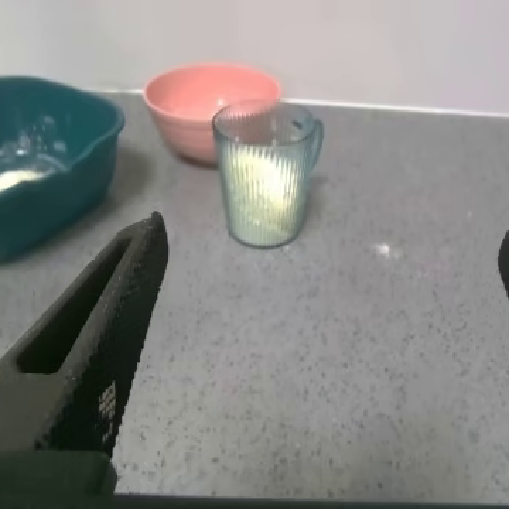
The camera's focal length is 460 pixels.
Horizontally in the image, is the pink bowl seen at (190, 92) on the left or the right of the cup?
Left
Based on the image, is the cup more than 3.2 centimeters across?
Yep
